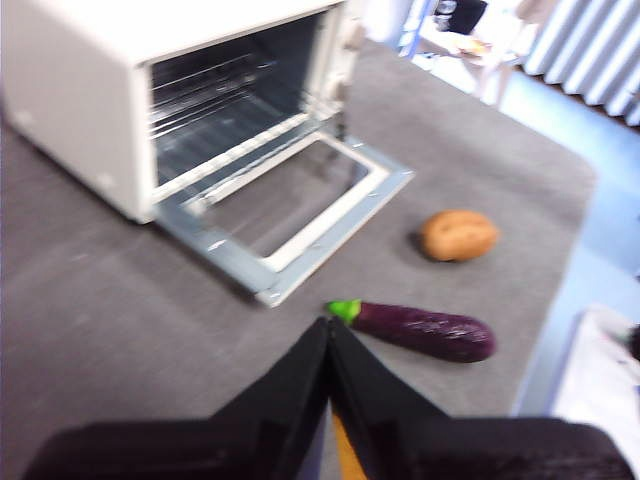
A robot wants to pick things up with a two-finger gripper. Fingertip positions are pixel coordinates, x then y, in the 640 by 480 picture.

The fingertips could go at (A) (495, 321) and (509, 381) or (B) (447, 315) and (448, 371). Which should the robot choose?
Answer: B

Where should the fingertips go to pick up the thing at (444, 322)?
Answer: [[397, 298], [420, 372]]

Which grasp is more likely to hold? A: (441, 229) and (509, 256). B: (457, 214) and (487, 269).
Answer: B

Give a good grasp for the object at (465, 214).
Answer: [[423, 218], [485, 262]]

